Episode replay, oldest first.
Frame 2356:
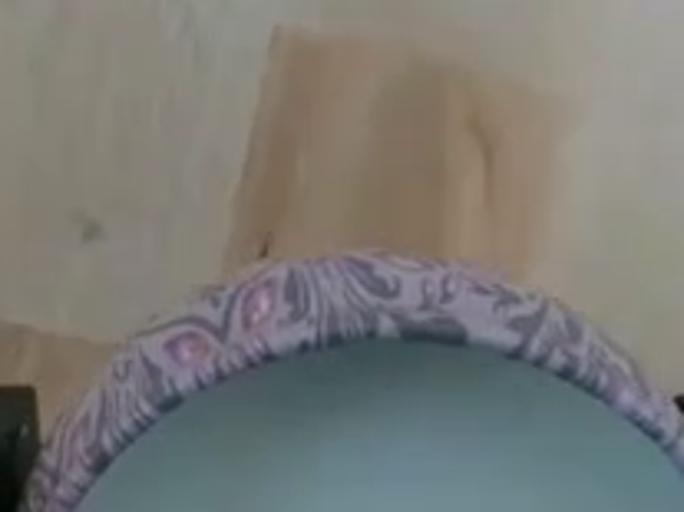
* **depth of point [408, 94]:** 14.6 centimeters
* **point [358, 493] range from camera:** 8.5 centimeters
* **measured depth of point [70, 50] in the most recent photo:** 13.9 centimeters
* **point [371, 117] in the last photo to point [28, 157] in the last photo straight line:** 4.7 centimeters
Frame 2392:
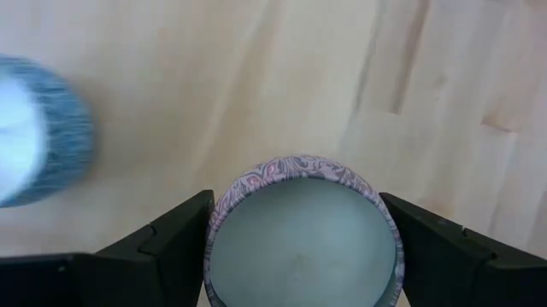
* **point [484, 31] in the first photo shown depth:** 14.6 centimeters
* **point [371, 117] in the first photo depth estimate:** 14.6 centimeters
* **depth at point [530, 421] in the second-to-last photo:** 8.5 centimeters
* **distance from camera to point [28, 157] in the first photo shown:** 14.1 centimeters
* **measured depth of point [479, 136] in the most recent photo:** 28.9 centimeters
